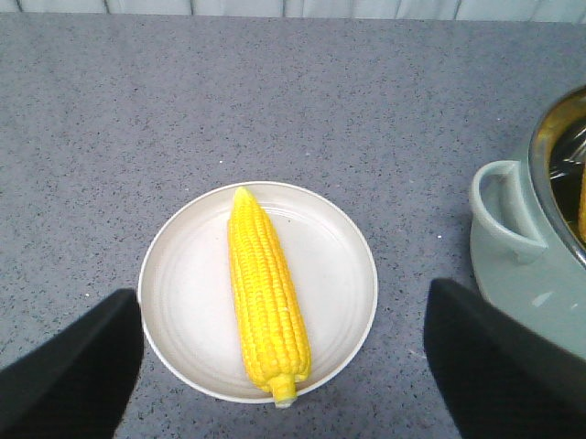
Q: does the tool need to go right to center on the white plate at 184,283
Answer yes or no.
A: No
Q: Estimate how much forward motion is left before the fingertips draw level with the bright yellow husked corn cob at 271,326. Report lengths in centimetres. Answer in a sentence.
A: The axial distance from the jaws to the bright yellow husked corn cob at 271,326 is 16.9 centimetres.
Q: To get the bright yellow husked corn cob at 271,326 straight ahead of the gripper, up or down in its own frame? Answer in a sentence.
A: In the tool frame, the vertical direction toward the bright yellow husked corn cob at 271,326 is down.
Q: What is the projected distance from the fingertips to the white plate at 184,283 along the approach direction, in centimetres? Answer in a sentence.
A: Looking down the gripper's axis, the fingertips are behind the white plate at 184,283 by 24.2 centimetres.
